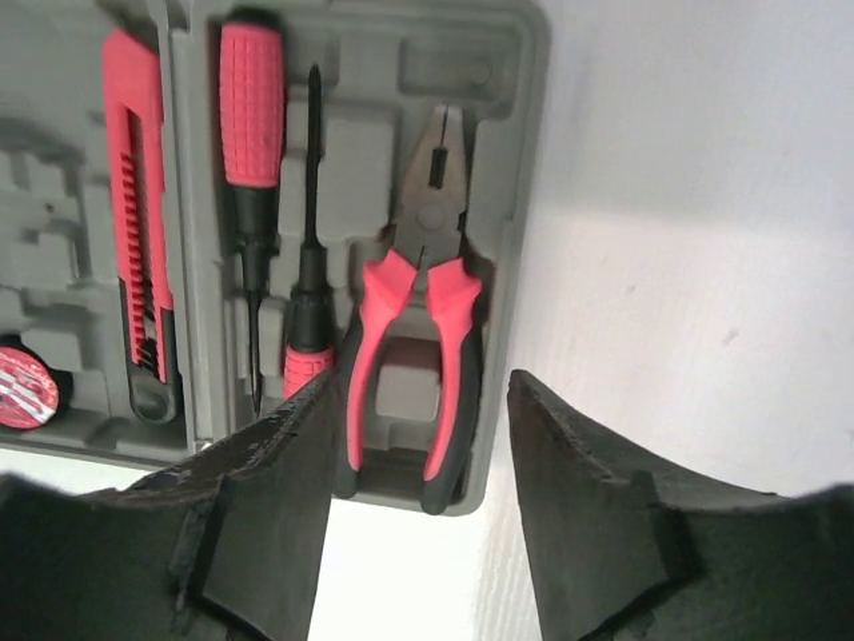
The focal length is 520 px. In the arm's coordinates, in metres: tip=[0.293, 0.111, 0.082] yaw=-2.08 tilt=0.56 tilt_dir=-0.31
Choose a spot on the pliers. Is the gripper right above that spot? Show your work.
Pliers: at (434, 192)
Spot straight below the gripper: (440, 322)
Offset right in the picture ≈ -0.003 m
Offset up in the picture ≈ 0.045 m
Picture right, in the arm's axes = (cos(yaw), sin(yaw)) = (cos(-2.08), sin(-2.08)) = (-0.487, -0.873)
Picture up, in the arm's axes = (-sin(yaw), cos(yaw)) = (0.873, -0.487)
Move = offset right × picture right + offset up × picture up = -0.003 × (-0.487, -0.873) + 0.045 × (0.873, -0.487) = (0.041, -0.019) m
New position = tip + move = (0.293, 0.111) + (0.041, -0.019) = (0.334, 0.092) m
Length of the move = √(0.041² + (-0.019)²) = 0.045 m
Lined up (within 0.02 m)? 0.045 ≥ 0.02, so no
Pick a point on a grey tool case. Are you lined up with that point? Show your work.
Grey tool case: at (395, 59)
Spot straight below the gripper: (440, 322)
Offset right in the picture ≈ -0.018 m
Offset up in the picture ≈ 0.090 m
Picture right, in the arm's axes = (cos(yaw), sin(yaw)) = (cos(-2.08), sin(-2.08)) = (-0.487, -0.873)
Picture up, in the arm's axes = (-sin(yaw), cos(yaw)) = (0.873, -0.487)
Move = offset right × picture right + offset up × picture up = -0.018 × (-0.487, -0.873) + 0.090 × (0.873, -0.487) = (0.087, -0.028) m
New position = tip + move = (0.293, 0.111) + (0.087, -0.028) = (0.380, 0.083) m
Length of the move = √(0.087² + (-0.028)²) = 0.091 m
Lined up (within 0.02 m)? 0.091 ≥ 0.02, so no
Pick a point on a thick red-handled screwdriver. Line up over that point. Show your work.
Thick red-handled screwdriver: at (250, 47)
Spot straight below the gripper: (440, 322)
Offset right in the picture ≈ -0.066 m
Offset up in the picture ≈ 0.094 m
Picture right, in the arm's axes = (cos(yaw), sin(yaw)) = (cos(-2.08), sin(-2.08)) = (-0.487, -0.873)
Picture up, in the arm's axes = (-sin(yaw), cos(yaw)) = (0.873, -0.487)
Move = offset right × picture right + offset up × picture up = -0.066 × (-0.487, -0.873) + 0.094 × (0.873, -0.487) = (0.114, 0.012) m
New position = tip + move = (0.293, 0.111) + (0.114, 0.012) = (0.407, 0.123) m
Length of the move = √(0.114² + 0.012²) = 0.115 m
Lined up before the move (within 0.02 m)? 0.115 ≥ 0.02, so no
